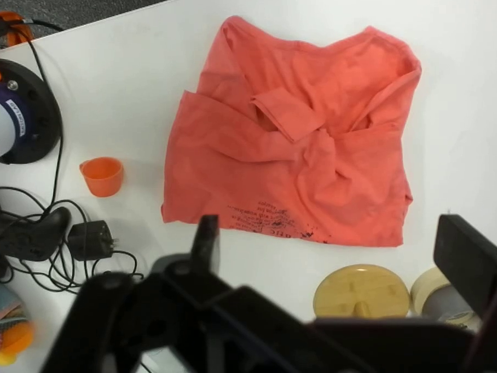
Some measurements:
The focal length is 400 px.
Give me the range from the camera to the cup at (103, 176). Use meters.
Roughly 0.618 m.
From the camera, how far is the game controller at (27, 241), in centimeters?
Depth: 64.7 cm.
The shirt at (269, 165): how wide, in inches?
It's about 12.8 in across.
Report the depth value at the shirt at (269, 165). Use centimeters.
It's 59.8 cm away.
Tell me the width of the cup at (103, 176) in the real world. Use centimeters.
Close to 5.6 cm.
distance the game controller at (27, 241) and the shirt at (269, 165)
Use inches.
Estimated: 16.1 in.
